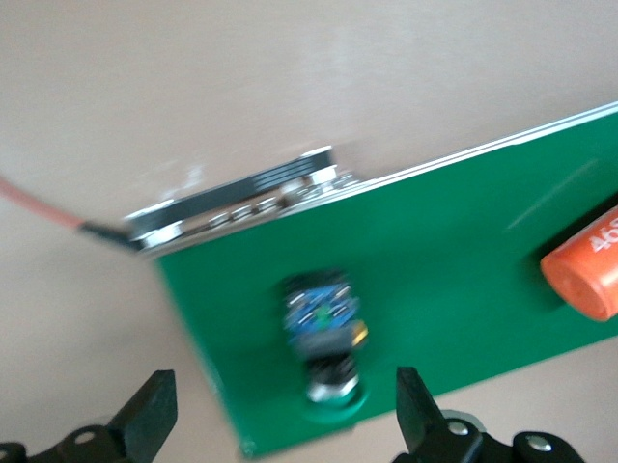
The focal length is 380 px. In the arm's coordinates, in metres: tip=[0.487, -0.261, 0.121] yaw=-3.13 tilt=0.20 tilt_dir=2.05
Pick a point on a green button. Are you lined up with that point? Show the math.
Green button: at (323, 338)
Where the gripper would land: (285, 318)
Error right in the image ≈ 0.022 m
Error up in the image ≈ -0.011 m
Image right, in the arm's axes = (cos(yaw), sin(yaw)) = (cos(-3.13), sin(-3.13)) = (-1.000, -0.012)
Image up, in the arm's axes = (-sin(yaw), cos(yaw)) = (0.012, -1.000)
Move = error right * image right + error up * image up = 0.022 * (-1.000, -0.012) + (-0.011) * (0.012, -1.000) = (-0.022, 0.011) m
Target = tip + move = (0.487, -0.261) + (-0.022, 0.011) = (0.465, -0.250) m
Distance to move = sqrt((-0.022)^2 + 0.011^2) = 0.025 m
Lined up (within 0.02 m)? 0.025 >= 0.02, so no
